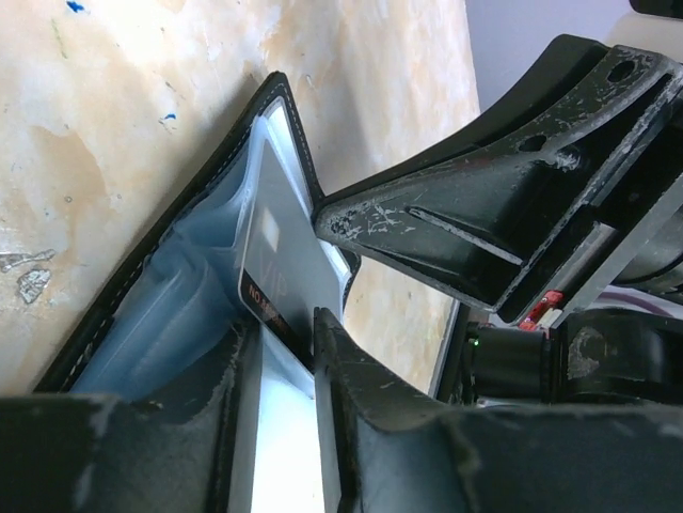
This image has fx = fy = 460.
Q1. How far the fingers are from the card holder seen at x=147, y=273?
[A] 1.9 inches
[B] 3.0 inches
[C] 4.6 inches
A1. A

